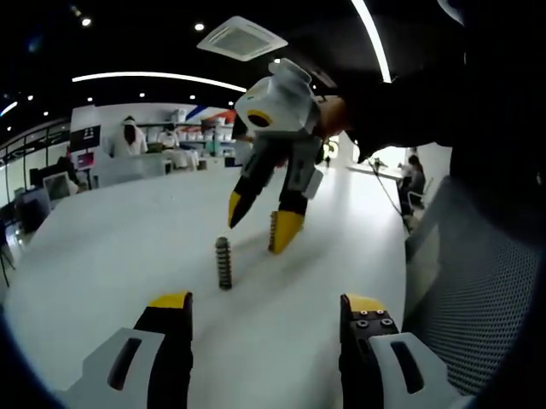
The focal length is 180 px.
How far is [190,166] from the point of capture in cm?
261.4

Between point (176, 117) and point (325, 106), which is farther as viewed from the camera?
point (176, 117)

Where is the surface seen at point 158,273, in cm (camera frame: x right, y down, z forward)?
(-14.4, 7.9, 18.7)

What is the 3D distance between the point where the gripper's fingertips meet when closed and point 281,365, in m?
0.061

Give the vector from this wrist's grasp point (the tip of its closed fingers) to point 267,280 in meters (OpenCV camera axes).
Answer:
(-0.008, 0.024, 0.085)

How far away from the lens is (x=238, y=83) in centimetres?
346.2

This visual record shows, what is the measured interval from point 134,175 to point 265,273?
1.151m

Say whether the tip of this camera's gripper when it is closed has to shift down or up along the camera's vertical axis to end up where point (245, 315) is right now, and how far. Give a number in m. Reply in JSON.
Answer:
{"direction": "down", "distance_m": 0.041}

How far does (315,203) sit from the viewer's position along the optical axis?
52.9 centimetres

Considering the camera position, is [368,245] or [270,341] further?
[368,245]

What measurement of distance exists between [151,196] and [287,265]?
1.808ft

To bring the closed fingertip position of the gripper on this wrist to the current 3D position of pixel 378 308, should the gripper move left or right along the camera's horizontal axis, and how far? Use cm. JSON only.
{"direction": "right", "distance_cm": 5.6}

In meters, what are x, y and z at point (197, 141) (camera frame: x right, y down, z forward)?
(-1.715, -1.600, 3.731)

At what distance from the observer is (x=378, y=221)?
404 mm

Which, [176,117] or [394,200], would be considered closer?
[394,200]

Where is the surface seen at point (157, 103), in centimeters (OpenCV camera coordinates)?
(-280.1, -263.8, 319.7)

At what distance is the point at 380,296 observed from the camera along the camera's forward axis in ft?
0.547

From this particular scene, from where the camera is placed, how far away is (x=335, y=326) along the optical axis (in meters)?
0.136

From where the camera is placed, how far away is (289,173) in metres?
0.195

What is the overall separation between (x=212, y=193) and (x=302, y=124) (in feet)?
1.575

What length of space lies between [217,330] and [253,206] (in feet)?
1.188

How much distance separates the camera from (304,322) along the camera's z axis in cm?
14.3

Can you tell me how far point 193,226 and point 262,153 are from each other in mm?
207

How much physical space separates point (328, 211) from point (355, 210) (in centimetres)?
9.1

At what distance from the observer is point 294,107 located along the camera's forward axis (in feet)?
0.500

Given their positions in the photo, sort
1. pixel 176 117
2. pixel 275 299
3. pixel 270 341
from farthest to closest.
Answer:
pixel 176 117
pixel 275 299
pixel 270 341

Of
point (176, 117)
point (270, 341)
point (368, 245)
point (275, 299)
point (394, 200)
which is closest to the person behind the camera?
point (270, 341)
